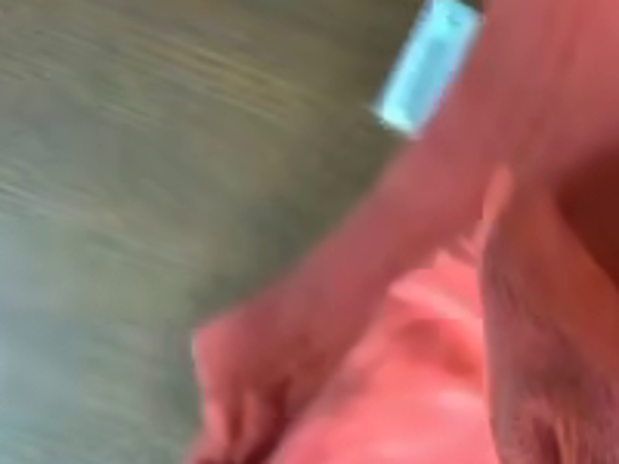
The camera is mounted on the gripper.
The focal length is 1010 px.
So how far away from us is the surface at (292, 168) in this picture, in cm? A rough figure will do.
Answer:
26
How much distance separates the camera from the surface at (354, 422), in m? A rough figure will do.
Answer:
0.25
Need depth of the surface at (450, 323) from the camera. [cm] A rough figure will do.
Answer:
25
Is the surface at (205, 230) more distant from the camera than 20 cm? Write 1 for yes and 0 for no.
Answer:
1
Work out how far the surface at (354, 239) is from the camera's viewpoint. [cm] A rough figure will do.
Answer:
26
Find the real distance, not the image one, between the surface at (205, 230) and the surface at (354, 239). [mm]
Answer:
36
